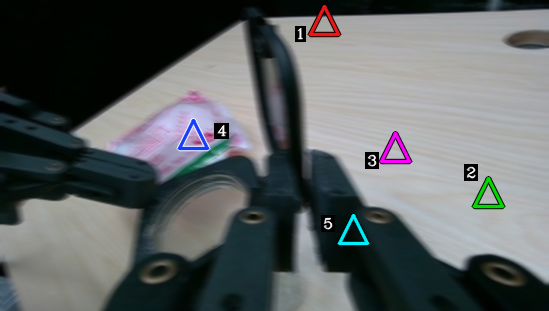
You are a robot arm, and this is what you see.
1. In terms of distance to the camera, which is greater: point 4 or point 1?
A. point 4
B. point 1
B
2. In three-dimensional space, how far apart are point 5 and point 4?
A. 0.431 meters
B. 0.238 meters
B
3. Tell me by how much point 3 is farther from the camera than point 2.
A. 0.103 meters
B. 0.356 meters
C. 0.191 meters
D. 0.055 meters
D
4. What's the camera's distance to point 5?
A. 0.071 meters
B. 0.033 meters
A
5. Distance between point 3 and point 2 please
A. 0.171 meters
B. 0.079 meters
B
